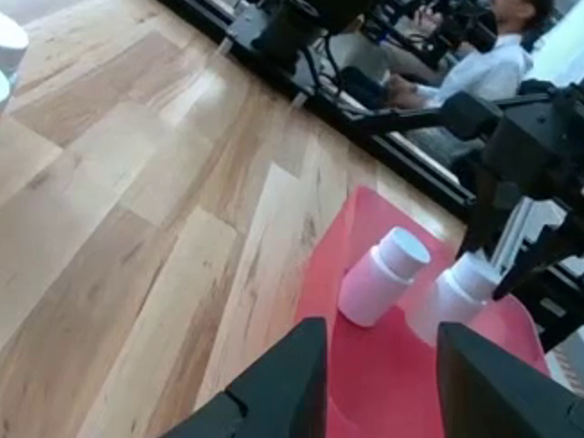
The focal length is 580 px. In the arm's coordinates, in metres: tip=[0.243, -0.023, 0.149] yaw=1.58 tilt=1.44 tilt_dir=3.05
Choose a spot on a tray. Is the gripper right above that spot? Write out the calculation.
Tray: at (378, 374)
Spot straight below the gripper: below the picture
Gap right in the picture ~ 0.139 m
Gap up in the picture ~ 0.233 m
Picture right, in the arm's axes = (cos(yaw), sin(yaw)) = (cos(1.58), sin(1.58)) = (-0.009, 1.000)
Picture up, in the arm's axes = (-sin(yaw), cos(yaw)) = (-1.000, -0.009)
Move = gap right * picture right + gap up * picture up = 0.139 * (-0.009, 1.000) + 0.233 * (-1.000, -0.009) = (-0.234, 0.137) m
Goal = tip + move = (0.243, -0.023) + (-0.234, 0.137) = (0.009, 0.114) m
Length of the move = sqrt((-0.234)**2 + 0.137**2) = 0.271 m
Lined up (within 0.02 m)? 0.271 >= 0.02, so no
